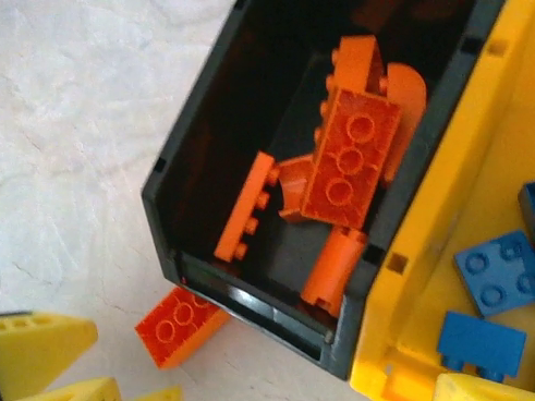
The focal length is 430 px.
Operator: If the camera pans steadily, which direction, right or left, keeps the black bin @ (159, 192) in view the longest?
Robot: left
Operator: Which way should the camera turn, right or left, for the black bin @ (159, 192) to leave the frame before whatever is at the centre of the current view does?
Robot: right
